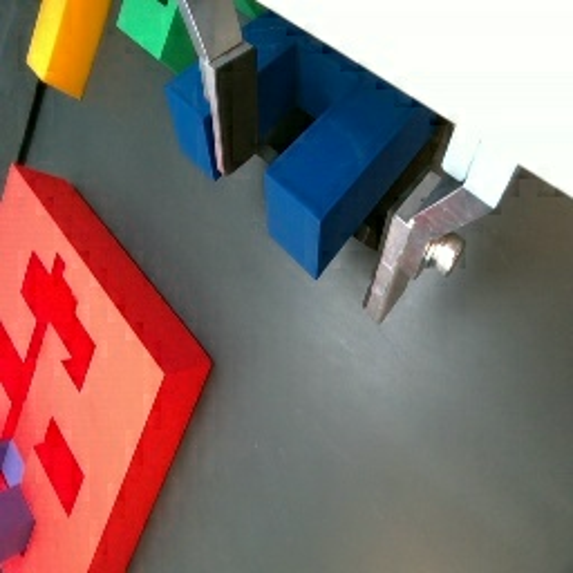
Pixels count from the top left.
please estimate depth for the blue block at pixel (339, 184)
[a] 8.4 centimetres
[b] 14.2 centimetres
b
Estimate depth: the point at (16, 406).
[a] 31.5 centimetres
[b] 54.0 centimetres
a
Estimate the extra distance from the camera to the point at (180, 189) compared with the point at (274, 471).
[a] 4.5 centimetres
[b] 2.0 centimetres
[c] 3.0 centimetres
a
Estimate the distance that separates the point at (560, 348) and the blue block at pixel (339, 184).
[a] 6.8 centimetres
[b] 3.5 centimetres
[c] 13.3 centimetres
c
